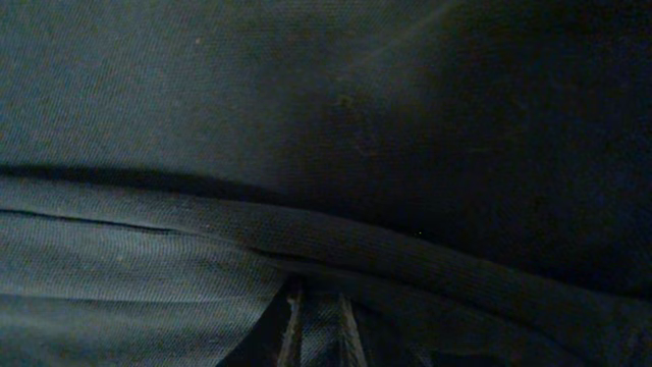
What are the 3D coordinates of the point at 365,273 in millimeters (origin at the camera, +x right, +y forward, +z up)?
(12, 91, -25)

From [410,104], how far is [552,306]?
0.216 ft

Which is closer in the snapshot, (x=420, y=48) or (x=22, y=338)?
(x=420, y=48)

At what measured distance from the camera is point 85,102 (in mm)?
95

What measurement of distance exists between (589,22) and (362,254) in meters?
0.080

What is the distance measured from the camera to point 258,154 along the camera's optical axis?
0.094 metres

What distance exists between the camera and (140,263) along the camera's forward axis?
97 millimetres

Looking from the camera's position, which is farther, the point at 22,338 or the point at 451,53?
the point at 22,338

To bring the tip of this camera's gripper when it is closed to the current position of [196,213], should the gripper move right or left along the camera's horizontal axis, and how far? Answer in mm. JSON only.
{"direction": "left", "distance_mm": 36}

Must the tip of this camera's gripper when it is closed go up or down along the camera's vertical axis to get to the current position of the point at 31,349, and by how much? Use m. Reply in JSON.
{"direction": "down", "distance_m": 0.019}

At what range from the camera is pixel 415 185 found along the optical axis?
0.091 m

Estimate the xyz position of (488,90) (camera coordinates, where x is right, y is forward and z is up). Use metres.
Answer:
(0.043, 0.085, 0.024)

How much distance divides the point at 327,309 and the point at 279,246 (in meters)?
0.024

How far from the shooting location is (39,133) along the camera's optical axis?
3.85 inches

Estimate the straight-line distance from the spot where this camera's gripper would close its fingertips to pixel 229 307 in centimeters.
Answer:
2.7

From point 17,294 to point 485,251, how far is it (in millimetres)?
142

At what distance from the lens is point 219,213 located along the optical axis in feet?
0.303

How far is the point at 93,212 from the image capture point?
9.7 centimetres

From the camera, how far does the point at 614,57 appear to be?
81 mm

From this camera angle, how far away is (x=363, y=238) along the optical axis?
8.8 centimetres

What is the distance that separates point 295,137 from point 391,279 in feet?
0.156

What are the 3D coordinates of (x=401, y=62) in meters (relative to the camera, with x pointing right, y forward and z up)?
(0.021, 0.087, 0.031)

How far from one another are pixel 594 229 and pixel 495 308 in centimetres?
3.4

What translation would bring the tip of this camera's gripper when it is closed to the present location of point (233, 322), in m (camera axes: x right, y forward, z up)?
(-0.026, 0.002, -0.007)
